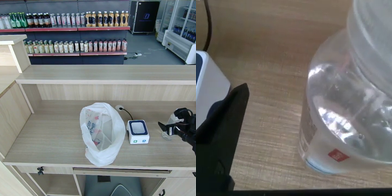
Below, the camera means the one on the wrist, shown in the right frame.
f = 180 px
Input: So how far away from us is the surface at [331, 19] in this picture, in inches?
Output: 11.3 in from the camera.
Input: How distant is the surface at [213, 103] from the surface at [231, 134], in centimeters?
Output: That's roughly 10.8 cm.
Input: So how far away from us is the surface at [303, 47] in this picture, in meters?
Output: The surface at [303, 47] sits about 0.264 m away.
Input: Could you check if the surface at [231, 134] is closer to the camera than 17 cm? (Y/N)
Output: Y.
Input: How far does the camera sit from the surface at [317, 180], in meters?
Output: It's roughly 0.190 m from the lens.
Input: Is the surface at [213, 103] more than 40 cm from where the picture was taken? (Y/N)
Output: N.
